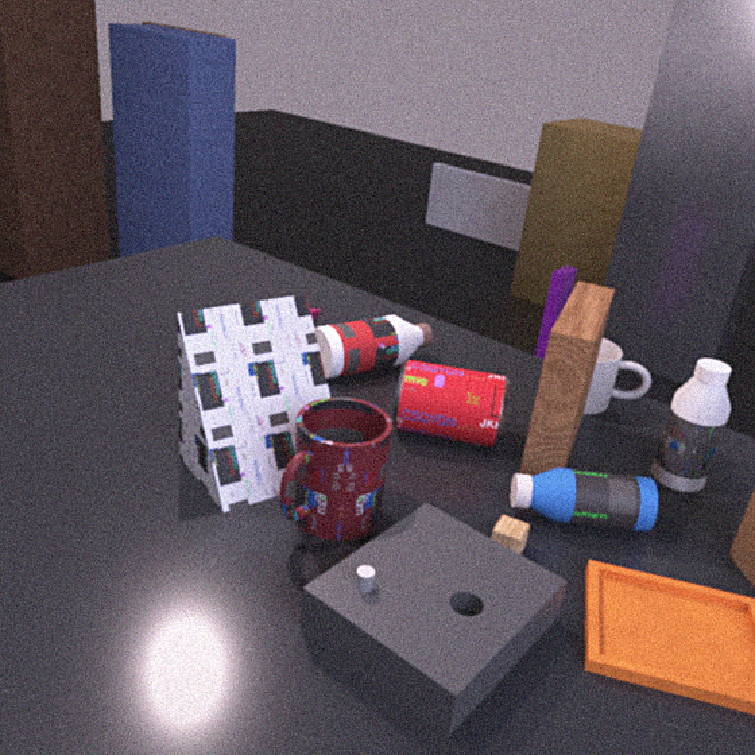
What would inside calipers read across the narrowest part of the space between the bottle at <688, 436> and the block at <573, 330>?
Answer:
82 mm
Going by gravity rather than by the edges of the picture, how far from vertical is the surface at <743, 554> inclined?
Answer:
0 deg
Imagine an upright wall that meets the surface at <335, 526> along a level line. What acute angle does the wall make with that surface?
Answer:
1 deg
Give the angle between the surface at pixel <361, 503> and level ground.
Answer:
89 deg
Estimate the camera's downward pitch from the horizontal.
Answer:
27 deg
